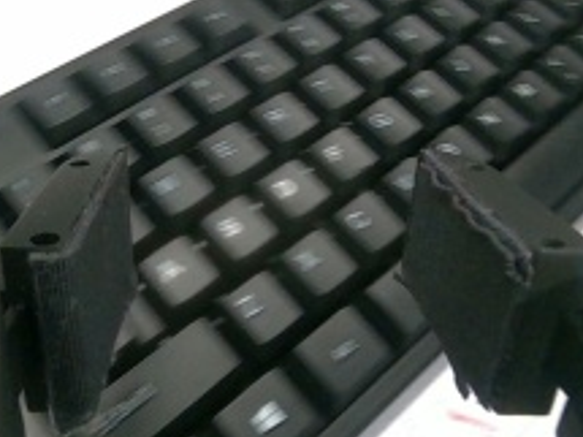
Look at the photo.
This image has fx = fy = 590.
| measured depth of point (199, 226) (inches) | 5.7 |
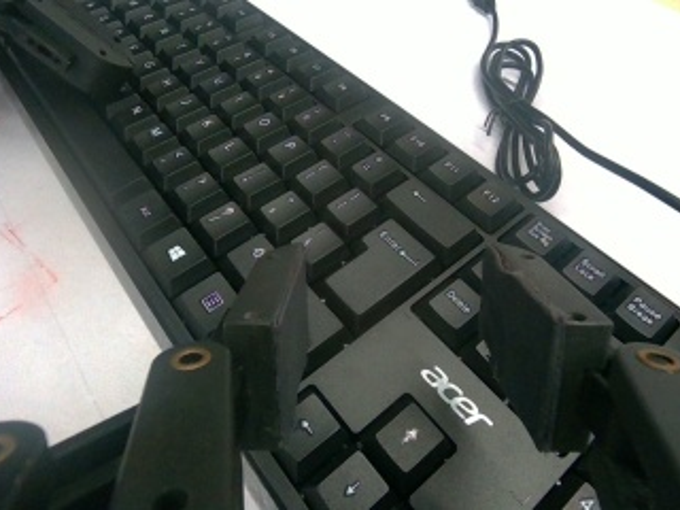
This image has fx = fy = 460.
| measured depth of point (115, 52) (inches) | 7.9 |
